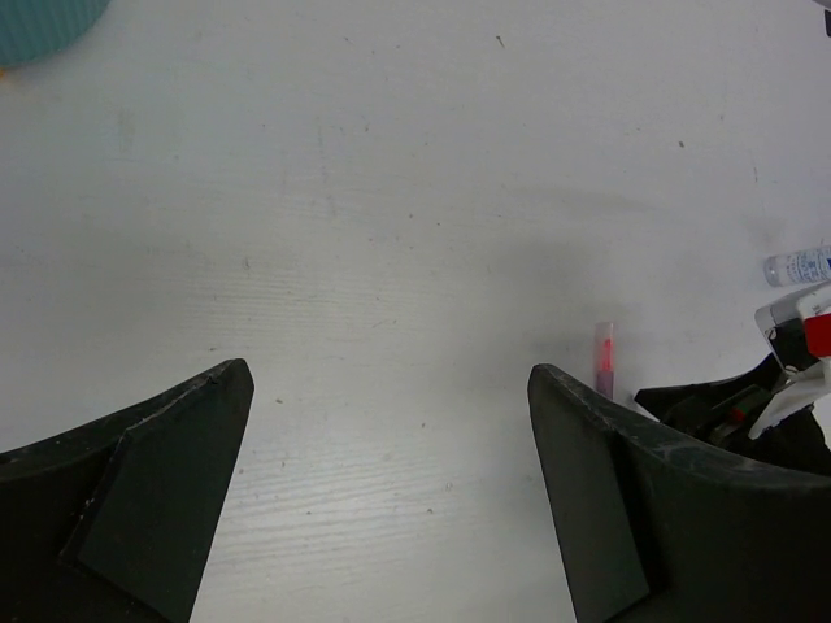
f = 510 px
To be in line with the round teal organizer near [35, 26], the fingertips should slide 15.5 centimetres left.
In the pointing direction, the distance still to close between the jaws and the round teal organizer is 15.1 centimetres.
